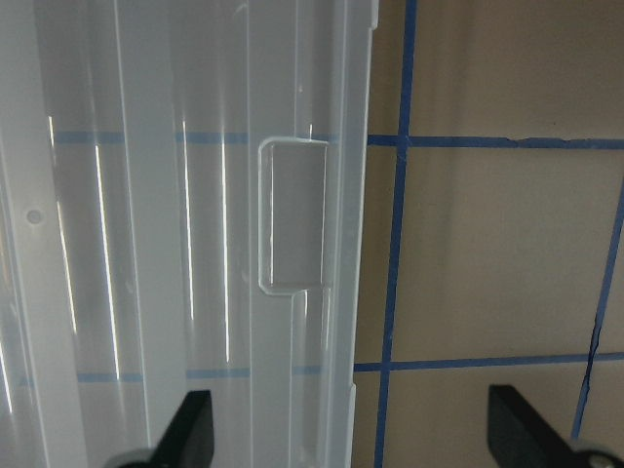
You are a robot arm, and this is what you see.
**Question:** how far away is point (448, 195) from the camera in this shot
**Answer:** 44.6 centimetres

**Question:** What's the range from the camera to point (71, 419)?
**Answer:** 44.4 centimetres

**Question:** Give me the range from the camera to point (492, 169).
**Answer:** 44.4 centimetres

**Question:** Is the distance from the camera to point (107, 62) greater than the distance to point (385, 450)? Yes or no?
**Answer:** No

